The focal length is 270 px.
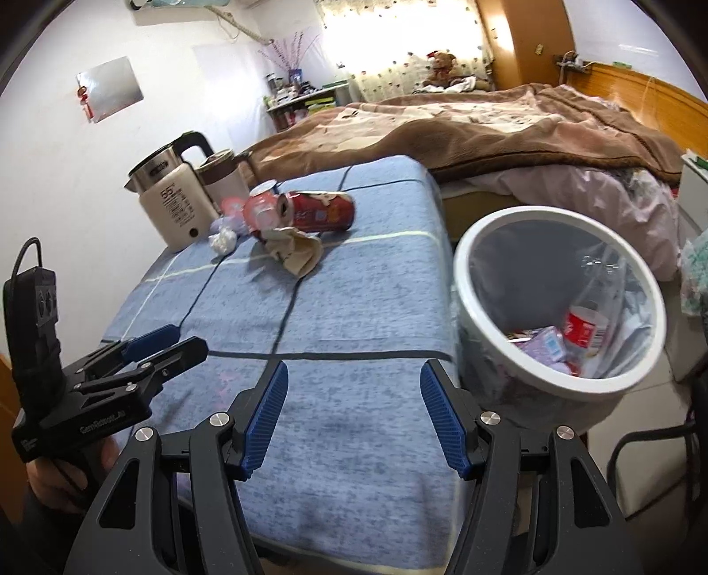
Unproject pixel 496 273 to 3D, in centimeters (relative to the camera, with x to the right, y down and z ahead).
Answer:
(17.5, -3.0, 29.9)

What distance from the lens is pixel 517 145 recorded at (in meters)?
0.486

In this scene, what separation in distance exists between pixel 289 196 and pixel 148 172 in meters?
0.376

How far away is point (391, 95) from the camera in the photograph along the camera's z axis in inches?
82.88

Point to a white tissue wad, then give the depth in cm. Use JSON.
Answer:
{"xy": [222, 240], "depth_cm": 37.9}

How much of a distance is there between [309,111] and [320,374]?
264.2cm

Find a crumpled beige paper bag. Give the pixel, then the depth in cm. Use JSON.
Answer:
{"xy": [296, 252], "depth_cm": 30.3}

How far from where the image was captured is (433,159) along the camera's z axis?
583mm

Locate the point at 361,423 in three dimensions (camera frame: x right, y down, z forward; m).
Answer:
(0.006, 0.084, 0.170)

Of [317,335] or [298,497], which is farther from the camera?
[317,335]

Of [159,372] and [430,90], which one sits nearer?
[159,372]

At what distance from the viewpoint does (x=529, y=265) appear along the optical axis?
11.60 inches

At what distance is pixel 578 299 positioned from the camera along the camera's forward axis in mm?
267

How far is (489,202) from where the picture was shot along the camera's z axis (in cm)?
58.5

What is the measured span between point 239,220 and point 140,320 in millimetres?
238

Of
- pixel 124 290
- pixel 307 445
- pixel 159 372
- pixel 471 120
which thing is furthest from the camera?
pixel 124 290

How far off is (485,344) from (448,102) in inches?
70.28

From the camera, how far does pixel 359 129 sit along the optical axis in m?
1.023

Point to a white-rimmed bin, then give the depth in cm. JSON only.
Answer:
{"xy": [557, 301], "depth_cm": 29.0}

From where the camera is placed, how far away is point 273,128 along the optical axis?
87.63 inches

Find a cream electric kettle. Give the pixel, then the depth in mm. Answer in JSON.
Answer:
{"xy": [173, 207], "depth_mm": 443}
